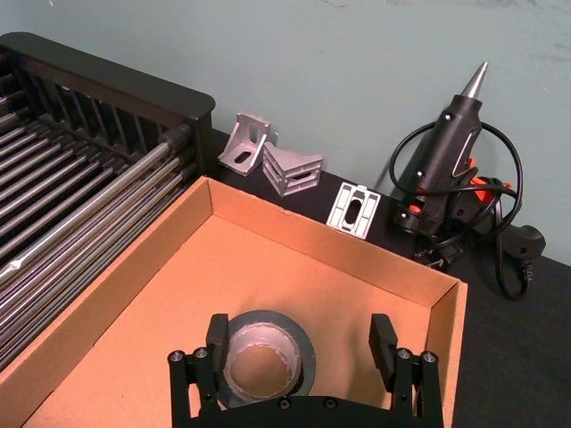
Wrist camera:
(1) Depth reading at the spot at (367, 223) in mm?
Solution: 282 mm
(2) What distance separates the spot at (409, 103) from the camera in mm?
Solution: 275 mm
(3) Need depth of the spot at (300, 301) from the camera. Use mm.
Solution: 246 mm
